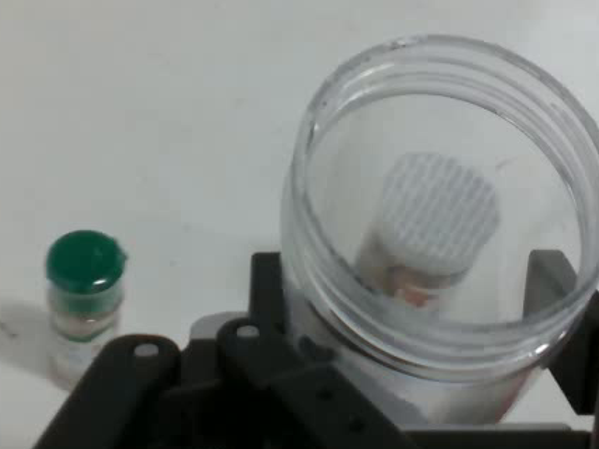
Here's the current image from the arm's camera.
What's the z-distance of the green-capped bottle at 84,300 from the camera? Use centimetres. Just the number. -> 39.6
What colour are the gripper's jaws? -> The gripper's jaws are black.
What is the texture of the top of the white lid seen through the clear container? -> Small raised marks in rows
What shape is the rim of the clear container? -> The rim of the clear container is round.
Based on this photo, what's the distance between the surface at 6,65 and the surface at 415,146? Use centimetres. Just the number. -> 47.8
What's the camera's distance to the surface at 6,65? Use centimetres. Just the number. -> 59.9
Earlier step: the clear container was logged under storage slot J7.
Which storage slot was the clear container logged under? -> Slot J7
